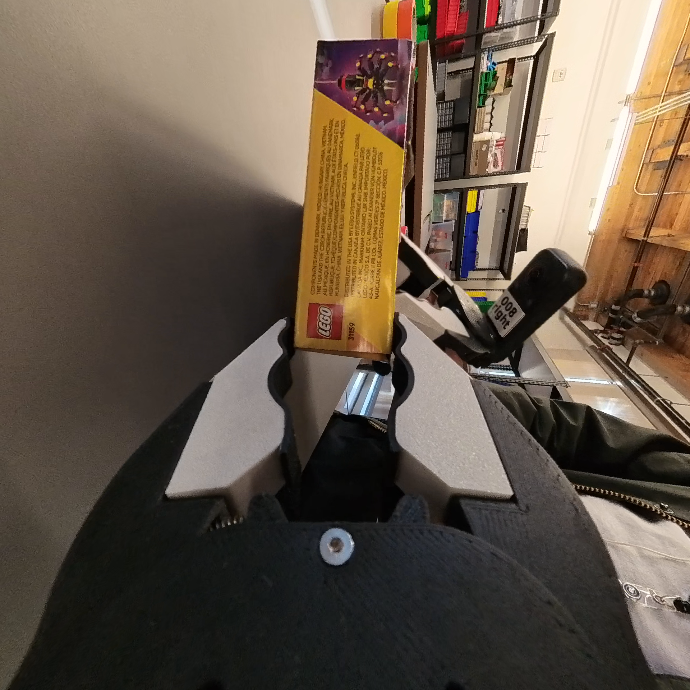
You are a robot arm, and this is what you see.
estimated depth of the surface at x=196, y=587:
46 millimeters
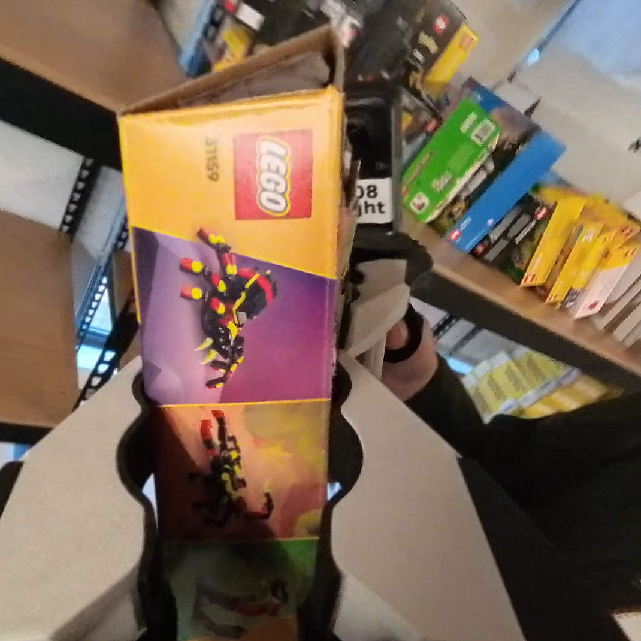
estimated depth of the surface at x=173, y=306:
103 millimeters
